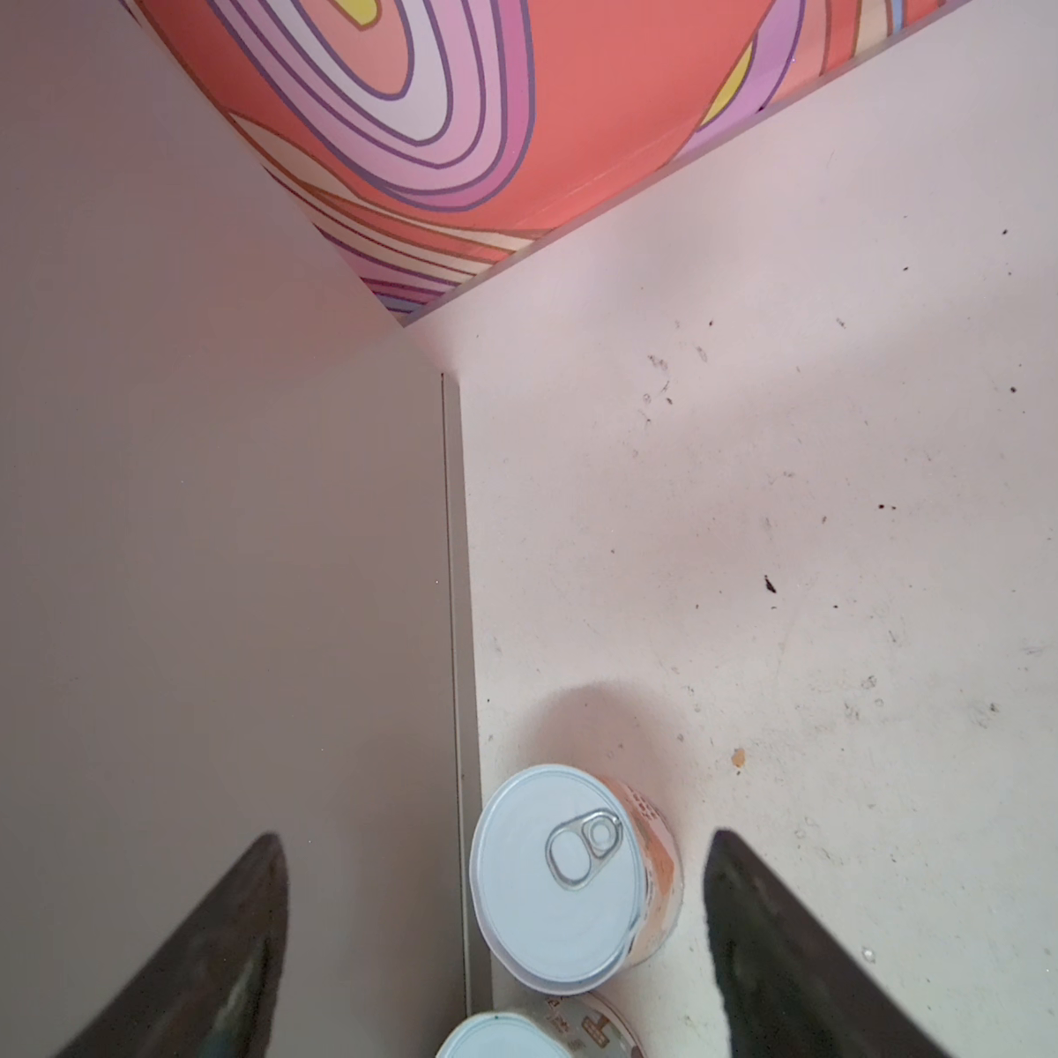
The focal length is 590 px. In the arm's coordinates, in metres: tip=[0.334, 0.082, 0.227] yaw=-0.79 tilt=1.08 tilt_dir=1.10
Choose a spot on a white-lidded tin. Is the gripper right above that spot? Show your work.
White-lidded tin: pixel (575, 879)
Going straight down, the gripper lands at: (731, 882)
Gap right in the image ≈ -0.048 m
Gap up in the image ≈ 0.001 m
Image right, in the arm's axes = (cos(yaw), sin(yaw)) = (cos(-0.79), sin(-0.79)) = (0.704, -0.710)
Image up, in the arm's axes = (-sin(yaw), cos(yaw)) = (0.710, 0.704)
Move = gap right × image right + gap up × image up = -0.048 × (0.704, -0.710) + 0.001 × (0.710, 0.704) = (-0.033, 0.035) m
Target = tip + move = (0.334, 0.082) + (-0.033, 0.035) = (0.301, 0.117) m
Length of the move = √((-0.033)² + 0.035²) = 0.048 m
Lined up (within 0.02 m)? 0.048 ≥ 0.02, so no
